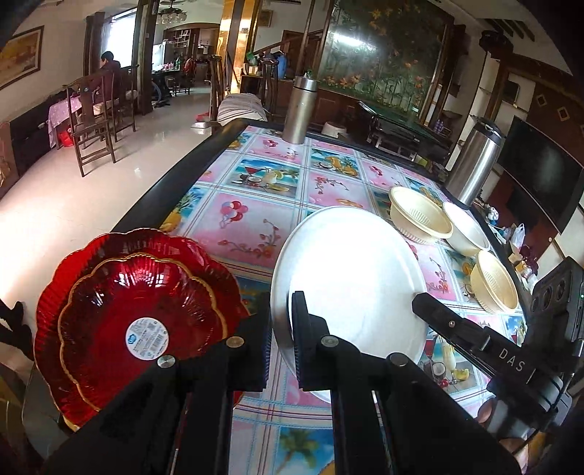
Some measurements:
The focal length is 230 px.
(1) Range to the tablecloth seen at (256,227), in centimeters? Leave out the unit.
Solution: 30
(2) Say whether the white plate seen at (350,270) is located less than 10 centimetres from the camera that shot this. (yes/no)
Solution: No
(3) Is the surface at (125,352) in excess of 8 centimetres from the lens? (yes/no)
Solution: Yes
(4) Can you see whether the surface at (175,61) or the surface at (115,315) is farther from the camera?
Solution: surface at (175,61)
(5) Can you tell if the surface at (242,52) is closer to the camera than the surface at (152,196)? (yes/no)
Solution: No
